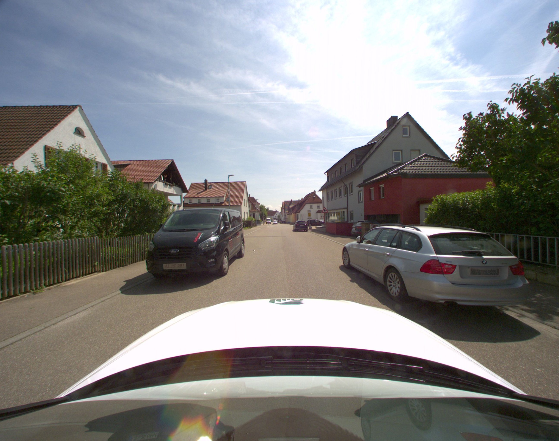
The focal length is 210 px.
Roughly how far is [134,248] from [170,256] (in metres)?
4.17

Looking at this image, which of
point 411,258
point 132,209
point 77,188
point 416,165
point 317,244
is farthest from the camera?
point 416,165

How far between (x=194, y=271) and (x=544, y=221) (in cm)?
838

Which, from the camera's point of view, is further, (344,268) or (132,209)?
(132,209)

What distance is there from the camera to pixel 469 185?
1535cm

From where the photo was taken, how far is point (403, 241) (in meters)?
4.05

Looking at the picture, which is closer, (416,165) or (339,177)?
(416,165)

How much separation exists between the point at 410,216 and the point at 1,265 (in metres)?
18.1

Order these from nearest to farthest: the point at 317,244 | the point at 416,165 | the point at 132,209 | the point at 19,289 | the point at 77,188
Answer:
the point at 19,289, the point at 77,188, the point at 132,209, the point at 317,244, the point at 416,165

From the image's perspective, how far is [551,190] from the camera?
457 centimetres

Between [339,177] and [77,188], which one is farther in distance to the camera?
[339,177]

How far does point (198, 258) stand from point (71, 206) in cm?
493

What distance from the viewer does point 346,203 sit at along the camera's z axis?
25781 millimetres

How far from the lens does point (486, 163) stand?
6.42 metres

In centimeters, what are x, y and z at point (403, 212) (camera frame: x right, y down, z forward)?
(850, -48, 1485)

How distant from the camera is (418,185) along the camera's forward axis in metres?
14.9

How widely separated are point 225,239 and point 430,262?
4.95 m

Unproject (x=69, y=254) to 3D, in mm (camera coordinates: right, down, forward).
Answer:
(-5485, 889, 5368)

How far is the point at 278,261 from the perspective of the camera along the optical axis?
7.68m

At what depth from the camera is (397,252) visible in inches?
155

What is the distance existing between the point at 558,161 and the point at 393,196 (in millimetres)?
10513

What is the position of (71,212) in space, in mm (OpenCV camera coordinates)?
(-6812, -209, 6714)

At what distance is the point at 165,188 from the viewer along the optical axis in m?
27.9
